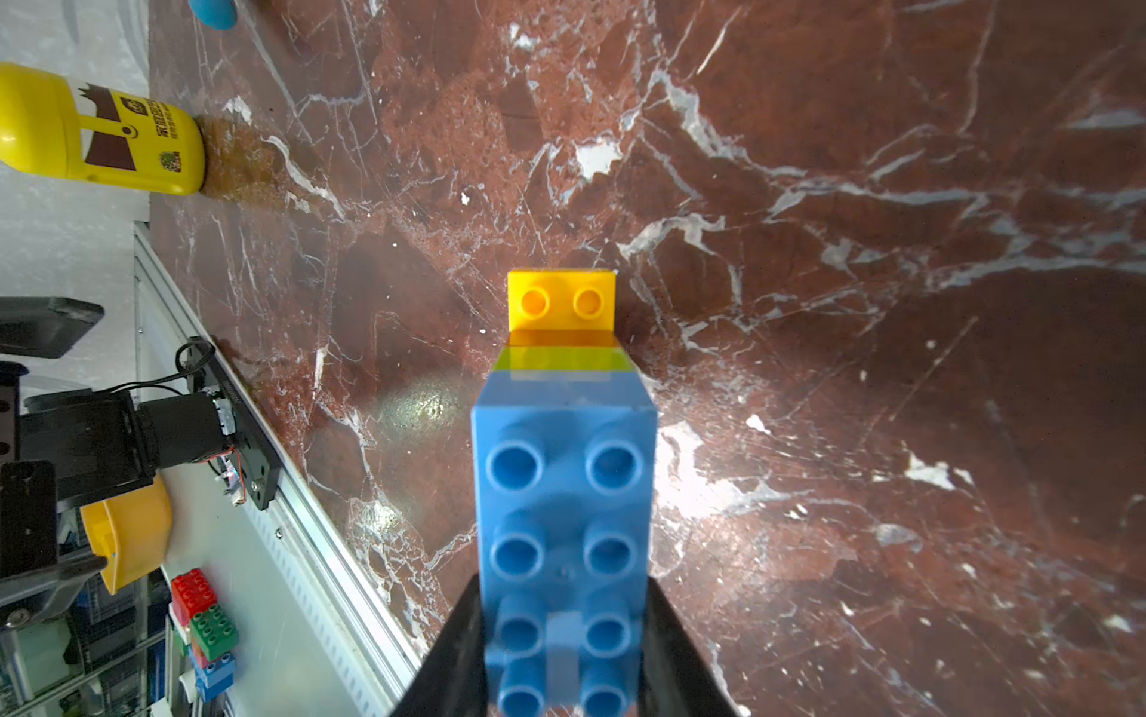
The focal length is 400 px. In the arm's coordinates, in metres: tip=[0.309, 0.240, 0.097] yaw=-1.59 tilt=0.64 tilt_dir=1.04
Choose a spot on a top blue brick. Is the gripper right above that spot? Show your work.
Top blue brick: pixel (563, 426)
Where the gripper would land: (563, 591)
Error right in the image ≈ 0.010 m
Error up in the image ≈ 0.044 m
Image right, in the arm's axes = (cos(yaw), sin(yaw)) = (cos(-1.59), sin(-1.59)) = (-0.019, -1.000)
Image up, in the arm's axes = (-sin(yaw), cos(yaw)) = (1.000, -0.019)
Move = error right × image right + error up × image up = 0.010 × (-0.019, -1.000) + 0.044 × (1.000, -0.019) = (0.044, -0.011) m
Target = tip + move = (0.309, 0.240) + (0.044, -0.011) = (0.353, 0.229) m
Distance to move = √(0.044² + (-0.011)²) = 0.045 m
Lined up (within 0.02 m)? 0.045 ≥ 0.02, so no
